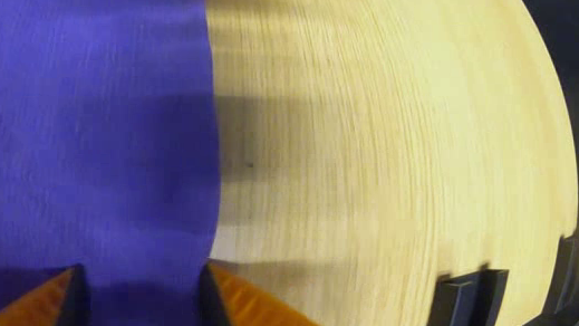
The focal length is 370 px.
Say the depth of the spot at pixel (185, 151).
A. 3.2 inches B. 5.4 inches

B

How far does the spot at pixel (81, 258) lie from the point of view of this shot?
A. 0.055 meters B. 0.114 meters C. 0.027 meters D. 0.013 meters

B

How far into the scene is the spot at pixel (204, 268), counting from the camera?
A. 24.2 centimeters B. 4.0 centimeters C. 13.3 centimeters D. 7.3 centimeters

C

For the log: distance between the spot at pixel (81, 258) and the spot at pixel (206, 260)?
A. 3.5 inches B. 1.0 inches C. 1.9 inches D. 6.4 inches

C

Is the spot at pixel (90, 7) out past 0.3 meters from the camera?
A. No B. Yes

A

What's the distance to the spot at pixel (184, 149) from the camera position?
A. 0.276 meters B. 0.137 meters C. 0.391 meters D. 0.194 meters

B

